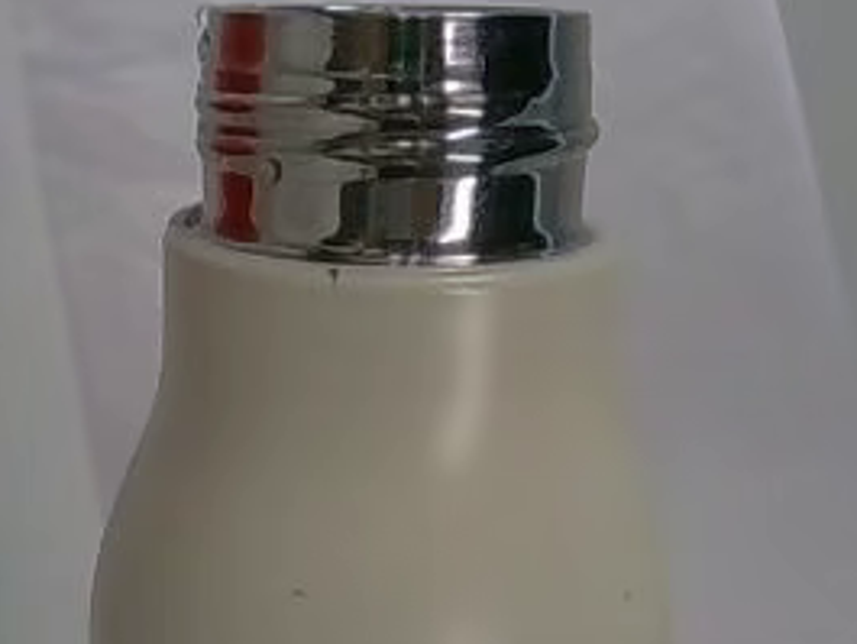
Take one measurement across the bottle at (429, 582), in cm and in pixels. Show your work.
True size ≈ 6.0 cm
Edges: (95, 602), (660, 569)
Size in the image = √((660 - 95)² + (602 - 569)²) = 566 px
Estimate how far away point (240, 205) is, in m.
0.121
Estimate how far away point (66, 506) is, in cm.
45.8
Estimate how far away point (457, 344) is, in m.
0.116
